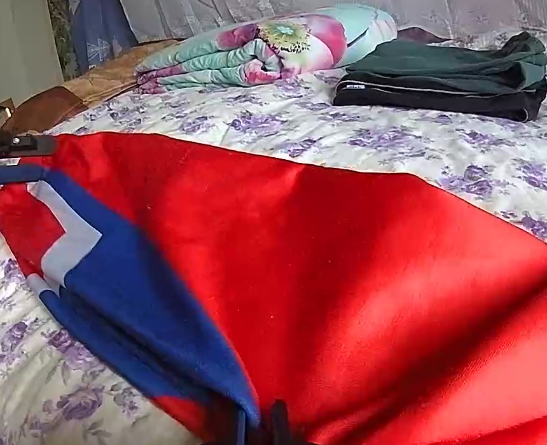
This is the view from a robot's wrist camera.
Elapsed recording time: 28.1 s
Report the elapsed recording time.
The elapsed recording time is 28.1 seconds.
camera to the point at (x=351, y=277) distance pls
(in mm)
143 mm
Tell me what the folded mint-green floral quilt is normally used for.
Keeping warm in bed.
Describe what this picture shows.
A red fabric item with blue and white parts lies on a purple-flowered sheet, with a folded floral quilt, brown fabric and a stack of dark folded cloth behind it.
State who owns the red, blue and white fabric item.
Can't tell from the photo.
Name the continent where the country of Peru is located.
Peru is located in South America.
